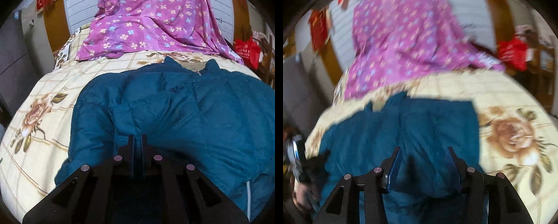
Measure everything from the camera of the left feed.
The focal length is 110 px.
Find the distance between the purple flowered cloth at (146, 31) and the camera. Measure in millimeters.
512mm

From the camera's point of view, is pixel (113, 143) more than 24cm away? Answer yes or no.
No

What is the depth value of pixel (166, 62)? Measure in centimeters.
25.7cm

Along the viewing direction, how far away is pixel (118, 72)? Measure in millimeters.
313mm

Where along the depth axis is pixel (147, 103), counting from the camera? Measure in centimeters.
12.7cm

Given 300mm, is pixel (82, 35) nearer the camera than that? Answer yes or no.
No

